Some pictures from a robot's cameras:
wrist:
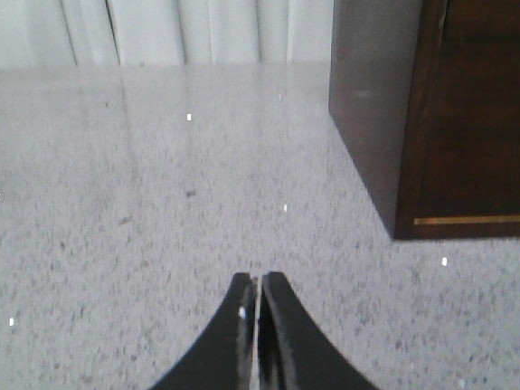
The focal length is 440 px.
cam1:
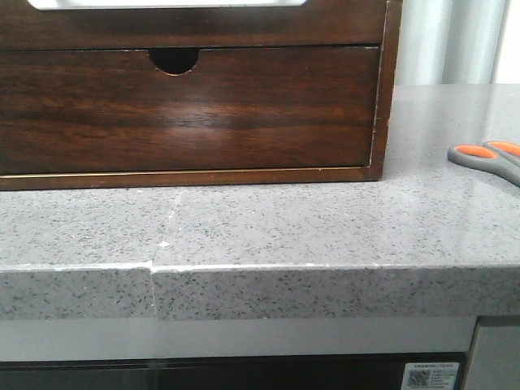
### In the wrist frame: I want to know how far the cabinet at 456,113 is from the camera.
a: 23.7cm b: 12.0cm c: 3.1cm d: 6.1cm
a: 23.7cm

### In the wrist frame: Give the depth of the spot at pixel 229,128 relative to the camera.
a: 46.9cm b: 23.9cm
a: 46.9cm

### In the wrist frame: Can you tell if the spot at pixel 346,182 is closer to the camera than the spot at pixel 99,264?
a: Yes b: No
b: No

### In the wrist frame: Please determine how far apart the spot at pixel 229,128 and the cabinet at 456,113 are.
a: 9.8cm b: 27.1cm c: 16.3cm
b: 27.1cm

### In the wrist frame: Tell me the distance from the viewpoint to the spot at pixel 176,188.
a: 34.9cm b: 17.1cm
a: 34.9cm

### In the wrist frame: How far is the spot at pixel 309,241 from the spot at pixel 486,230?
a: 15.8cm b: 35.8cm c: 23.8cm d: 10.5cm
d: 10.5cm

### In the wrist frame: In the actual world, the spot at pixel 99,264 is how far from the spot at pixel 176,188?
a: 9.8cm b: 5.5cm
a: 9.8cm

